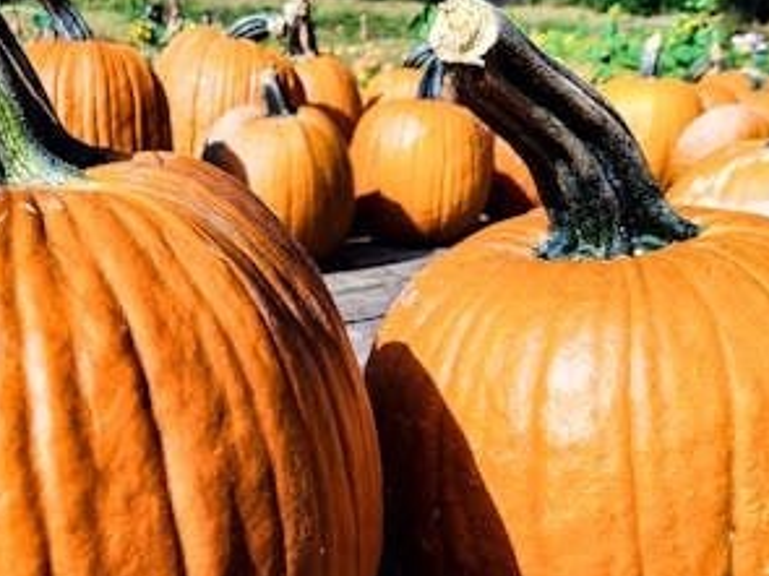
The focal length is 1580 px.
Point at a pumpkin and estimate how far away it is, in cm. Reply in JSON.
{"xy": [634, 415], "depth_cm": 72.6}
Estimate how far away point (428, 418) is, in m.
0.778
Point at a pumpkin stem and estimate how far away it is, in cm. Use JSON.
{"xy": [556, 136], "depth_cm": 77.0}
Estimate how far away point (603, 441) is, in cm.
72.7
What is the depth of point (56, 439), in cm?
56.9
